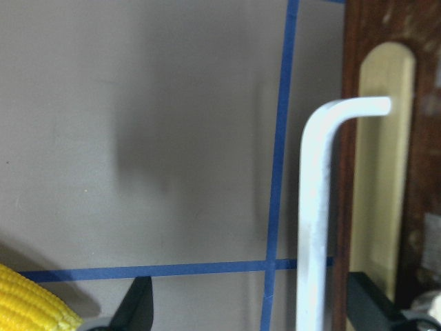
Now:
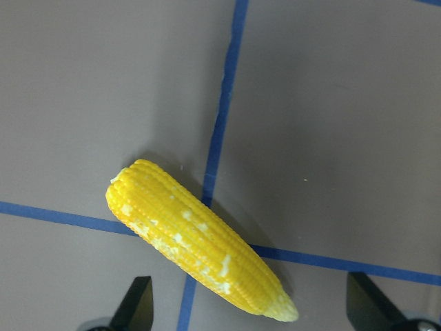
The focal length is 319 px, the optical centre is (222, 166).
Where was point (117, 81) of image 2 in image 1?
out of view
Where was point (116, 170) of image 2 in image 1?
out of view
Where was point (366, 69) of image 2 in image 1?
[131, 58]
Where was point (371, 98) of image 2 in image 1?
[145, 90]
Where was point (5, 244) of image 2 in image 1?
out of view
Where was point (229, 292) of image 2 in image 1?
out of view
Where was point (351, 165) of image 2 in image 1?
[138, 164]
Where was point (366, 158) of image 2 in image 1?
[153, 155]
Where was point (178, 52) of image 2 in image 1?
out of view
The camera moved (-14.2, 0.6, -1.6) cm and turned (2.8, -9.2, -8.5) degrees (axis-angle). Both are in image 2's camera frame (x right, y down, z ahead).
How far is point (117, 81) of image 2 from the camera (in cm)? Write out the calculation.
In image 1: out of view, so can't triangulate
Depth ≈ 26.8 cm
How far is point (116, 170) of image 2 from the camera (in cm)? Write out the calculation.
In image 1: out of view, so can't triangulate
Depth ≈ 27.7 cm
